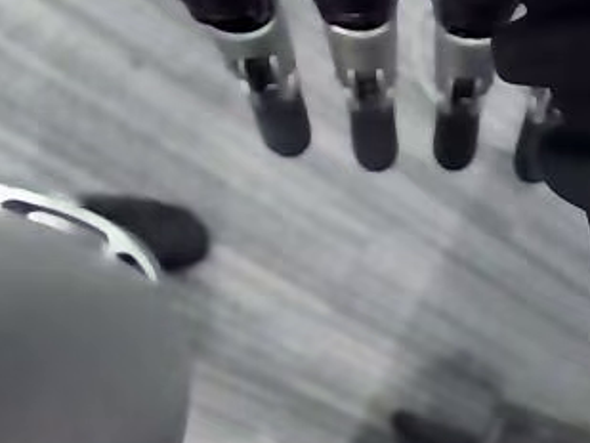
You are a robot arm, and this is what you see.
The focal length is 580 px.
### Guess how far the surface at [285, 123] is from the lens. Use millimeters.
Close to 177 mm.

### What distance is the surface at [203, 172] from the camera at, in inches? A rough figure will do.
The depth is 25 in.

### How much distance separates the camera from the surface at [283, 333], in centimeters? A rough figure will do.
It's 62 cm away.

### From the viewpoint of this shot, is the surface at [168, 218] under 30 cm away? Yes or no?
No

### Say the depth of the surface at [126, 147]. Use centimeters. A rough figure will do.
About 62 cm.

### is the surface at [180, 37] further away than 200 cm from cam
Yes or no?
No

